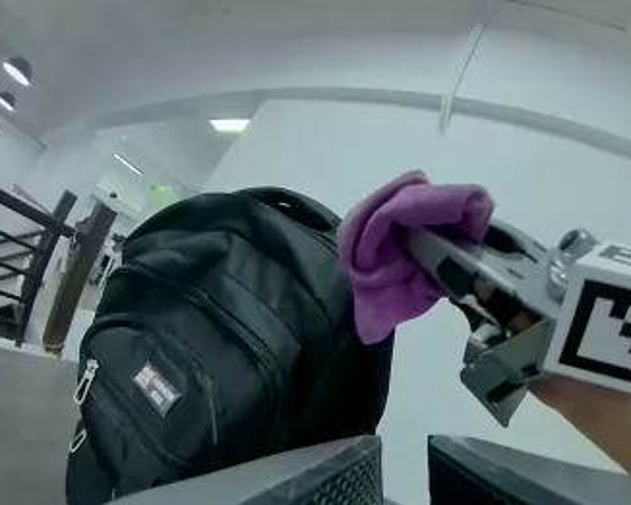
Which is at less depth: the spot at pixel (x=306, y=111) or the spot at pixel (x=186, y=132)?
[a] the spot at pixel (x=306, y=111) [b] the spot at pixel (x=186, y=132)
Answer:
a
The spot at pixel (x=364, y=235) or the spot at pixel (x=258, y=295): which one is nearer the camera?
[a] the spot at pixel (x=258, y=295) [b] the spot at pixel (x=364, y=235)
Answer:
b
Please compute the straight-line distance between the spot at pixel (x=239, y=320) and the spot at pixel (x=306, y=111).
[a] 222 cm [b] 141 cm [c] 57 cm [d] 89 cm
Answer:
b
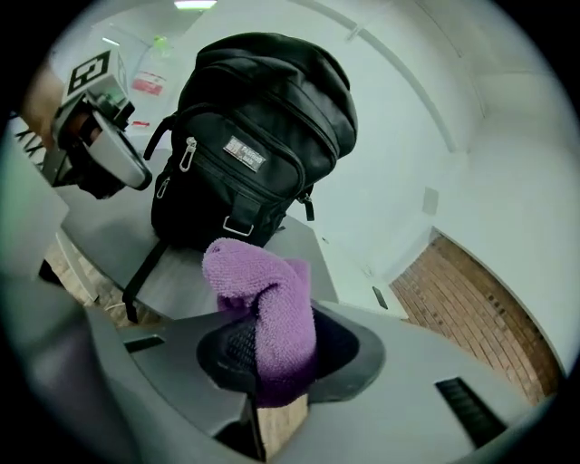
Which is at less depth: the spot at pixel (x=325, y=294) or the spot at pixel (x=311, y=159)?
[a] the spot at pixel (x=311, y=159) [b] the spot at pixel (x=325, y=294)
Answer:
a
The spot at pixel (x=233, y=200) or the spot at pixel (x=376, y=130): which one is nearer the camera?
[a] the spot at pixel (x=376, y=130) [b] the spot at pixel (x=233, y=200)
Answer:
b
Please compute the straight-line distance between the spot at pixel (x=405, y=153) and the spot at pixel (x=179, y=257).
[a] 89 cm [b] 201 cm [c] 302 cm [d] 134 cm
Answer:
d
